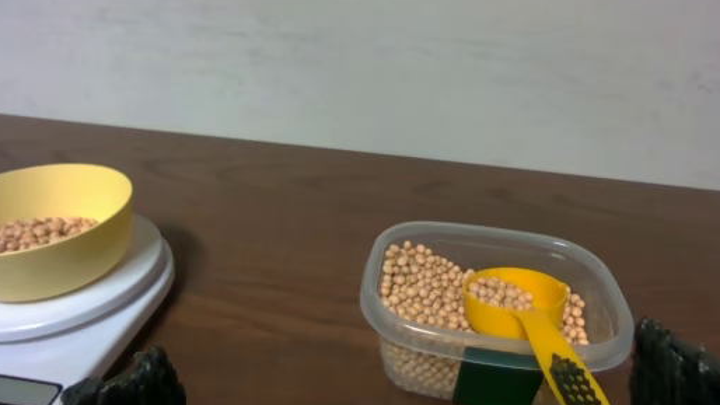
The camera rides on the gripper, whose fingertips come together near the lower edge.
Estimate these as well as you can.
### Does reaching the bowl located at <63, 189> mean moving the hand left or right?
left

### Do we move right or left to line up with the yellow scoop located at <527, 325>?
right

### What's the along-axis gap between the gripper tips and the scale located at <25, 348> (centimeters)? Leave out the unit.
14.2

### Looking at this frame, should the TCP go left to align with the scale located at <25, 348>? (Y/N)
Y

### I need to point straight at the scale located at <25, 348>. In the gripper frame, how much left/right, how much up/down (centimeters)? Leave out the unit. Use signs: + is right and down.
-22.2, 11.2

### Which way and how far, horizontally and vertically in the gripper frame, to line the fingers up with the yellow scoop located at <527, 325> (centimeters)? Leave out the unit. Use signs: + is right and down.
7.4, 8.4

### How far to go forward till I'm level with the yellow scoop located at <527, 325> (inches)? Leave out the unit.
5.1

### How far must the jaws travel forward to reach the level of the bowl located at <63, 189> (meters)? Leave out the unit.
0.249

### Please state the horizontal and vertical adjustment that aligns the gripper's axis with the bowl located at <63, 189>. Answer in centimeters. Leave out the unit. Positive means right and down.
-25.1, 5.0

